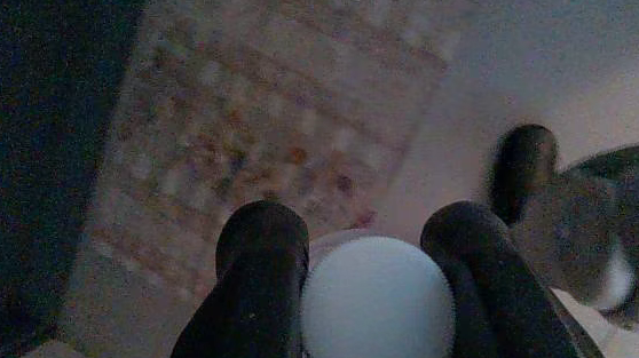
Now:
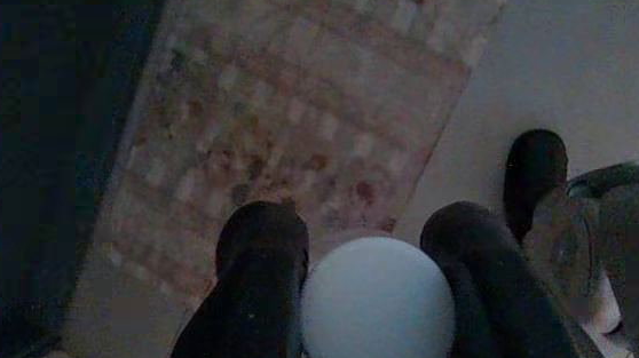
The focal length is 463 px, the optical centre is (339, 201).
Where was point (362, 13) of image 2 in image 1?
[338, 7]
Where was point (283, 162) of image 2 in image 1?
[264, 157]
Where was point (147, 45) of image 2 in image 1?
[129, 41]
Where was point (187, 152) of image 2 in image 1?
[171, 147]
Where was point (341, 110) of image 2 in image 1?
[320, 104]
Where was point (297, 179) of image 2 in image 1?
[277, 172]
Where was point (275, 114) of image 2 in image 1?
[255, 109]
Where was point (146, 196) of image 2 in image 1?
[133, 190]
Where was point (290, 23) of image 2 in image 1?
[268, 18]
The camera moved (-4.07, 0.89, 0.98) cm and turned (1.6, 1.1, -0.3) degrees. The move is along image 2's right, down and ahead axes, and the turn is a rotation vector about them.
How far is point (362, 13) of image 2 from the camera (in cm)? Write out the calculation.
Same point in image 1: (338, 7)
Lens distortion: small
Without the rotation = (338, 7) rotated by (-1.6, -1.1, 0.3) degrees = (330, 22)
Disparity in x = 330 - 362 = -32 px
Pixels from centre = 330 - 339 = -9 px
Depth = (focal length * move right - pixels from centre * move ahead) / disparity = (463 * (-4.07) - (-9) * 0.98) / (-32) = (-1884.41 - (-8.82)) / (-32) = -1875.59 / (-32) = 58.6 cm
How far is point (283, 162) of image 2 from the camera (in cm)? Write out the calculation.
Same point in image 1: (264, 157)
Lens distortion: small
Without the rotation = (264, 157) rotated by (-1.6, -1.1, 0.3) degrees = (255, 169)
Disparity in x = 255 - 283 = -28 px
Pixels from centre = 255 - 339 = -84 px
Depth = (focal length * move right - pixels from centre * move ahead) / disparity = (463 * (-4.07) - (-84) * 0.98) / (-28) = (-1884.41 - (-82.32)) / (-28) = -1802.09 / (-28) = 64.4 cm
